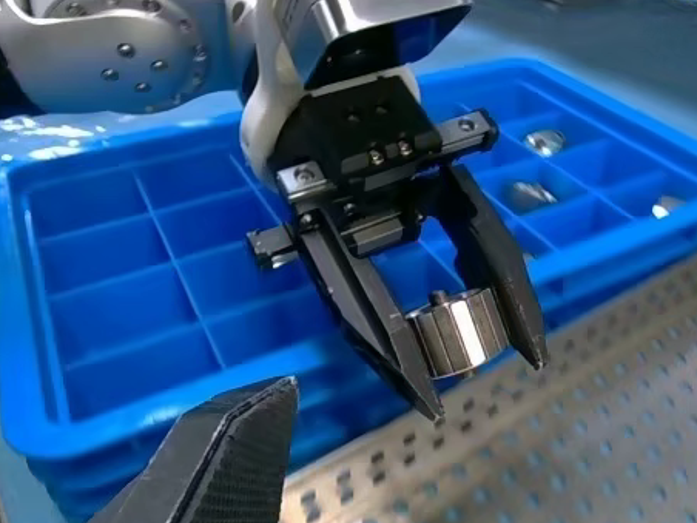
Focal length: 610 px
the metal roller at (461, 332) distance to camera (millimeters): 200
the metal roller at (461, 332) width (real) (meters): 0.028
